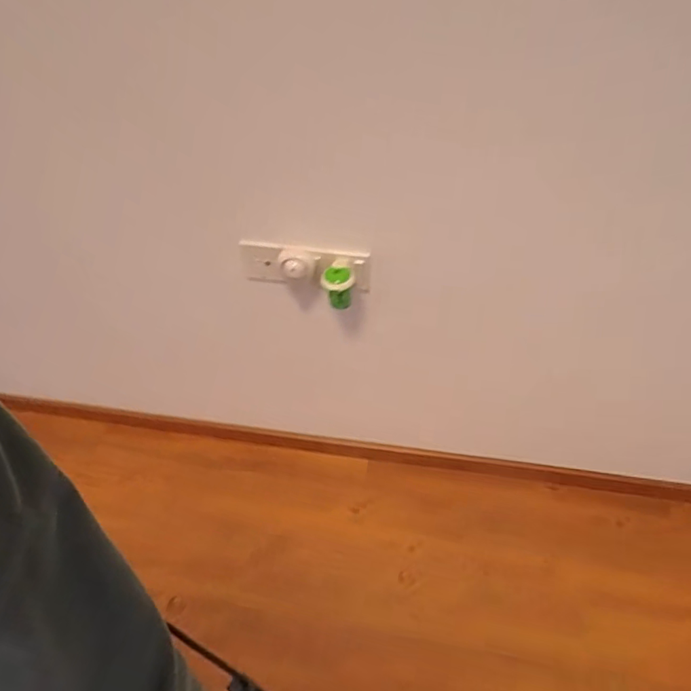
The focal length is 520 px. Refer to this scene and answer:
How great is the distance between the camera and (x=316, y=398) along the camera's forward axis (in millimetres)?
1320

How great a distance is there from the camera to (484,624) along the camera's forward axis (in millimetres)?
1163

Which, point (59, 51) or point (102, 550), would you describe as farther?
point (59, 51)

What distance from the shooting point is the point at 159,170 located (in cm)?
74.9

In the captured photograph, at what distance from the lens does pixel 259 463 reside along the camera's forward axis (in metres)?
1.44

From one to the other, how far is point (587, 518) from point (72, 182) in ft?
4.37

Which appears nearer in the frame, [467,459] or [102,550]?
[102,550]

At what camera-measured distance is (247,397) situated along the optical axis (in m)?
1.36

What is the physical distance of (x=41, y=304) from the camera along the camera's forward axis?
40.70 inches

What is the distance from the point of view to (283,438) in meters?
1.45

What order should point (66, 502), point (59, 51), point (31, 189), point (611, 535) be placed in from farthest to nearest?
point (611, 535)
point (31, 189)
point (59, 51)
point (66, 502)

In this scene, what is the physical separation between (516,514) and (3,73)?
1348mm

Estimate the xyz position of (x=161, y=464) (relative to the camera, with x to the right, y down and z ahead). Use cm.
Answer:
(-52.0, 33.6, 147.0)

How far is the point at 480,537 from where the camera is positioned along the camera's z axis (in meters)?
1.28

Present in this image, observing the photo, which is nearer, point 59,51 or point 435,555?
point 59,51

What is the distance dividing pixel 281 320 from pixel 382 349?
9.23 inches

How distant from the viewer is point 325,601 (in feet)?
3.97

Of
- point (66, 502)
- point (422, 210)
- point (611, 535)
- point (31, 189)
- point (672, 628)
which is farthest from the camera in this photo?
point (611, 535)

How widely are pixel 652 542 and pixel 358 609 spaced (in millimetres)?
726

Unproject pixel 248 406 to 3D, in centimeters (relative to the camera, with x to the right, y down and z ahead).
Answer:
(-25.7, 16.2, 138.7)

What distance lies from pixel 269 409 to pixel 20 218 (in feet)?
2.35

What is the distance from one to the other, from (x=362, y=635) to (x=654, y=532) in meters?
0.75

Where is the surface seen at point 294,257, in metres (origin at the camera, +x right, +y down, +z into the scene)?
(-0.092, -0.159, 0.946)
